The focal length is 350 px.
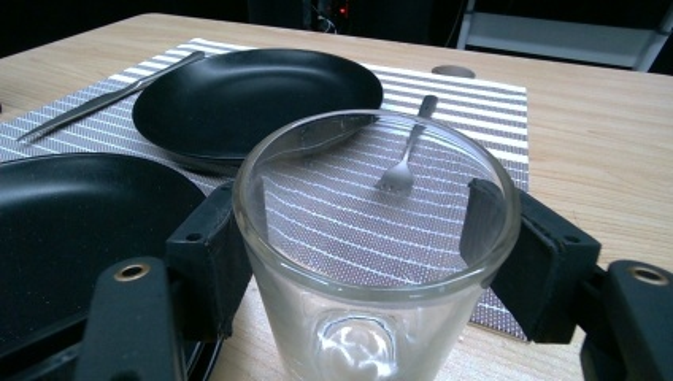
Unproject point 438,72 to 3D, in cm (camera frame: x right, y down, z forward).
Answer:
(12.1, -13.9, 40.3)

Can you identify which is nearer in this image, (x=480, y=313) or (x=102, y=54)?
(x=480, y=313)

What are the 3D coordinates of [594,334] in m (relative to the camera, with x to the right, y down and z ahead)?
(0.050, 0.028, 0.066)

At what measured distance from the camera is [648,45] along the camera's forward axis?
1370mm

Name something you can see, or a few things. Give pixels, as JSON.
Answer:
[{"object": "clear drinking glass", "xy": [373, 316]}]

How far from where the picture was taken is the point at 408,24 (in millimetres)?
1566

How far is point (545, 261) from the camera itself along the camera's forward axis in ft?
0.235

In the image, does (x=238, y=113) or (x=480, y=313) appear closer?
(x=480, y=313)

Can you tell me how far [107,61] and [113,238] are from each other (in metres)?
0.359

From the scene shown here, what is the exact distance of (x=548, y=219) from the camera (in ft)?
0.251

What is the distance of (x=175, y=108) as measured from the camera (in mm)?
309

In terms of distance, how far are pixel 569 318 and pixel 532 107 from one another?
1.044ft

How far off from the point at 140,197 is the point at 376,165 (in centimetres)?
15.3

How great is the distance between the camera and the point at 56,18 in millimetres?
1066

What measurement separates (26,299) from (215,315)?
5.90 inches

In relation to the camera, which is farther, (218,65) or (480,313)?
(218,65)

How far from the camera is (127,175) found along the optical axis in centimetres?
20.7

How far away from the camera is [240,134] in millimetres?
282
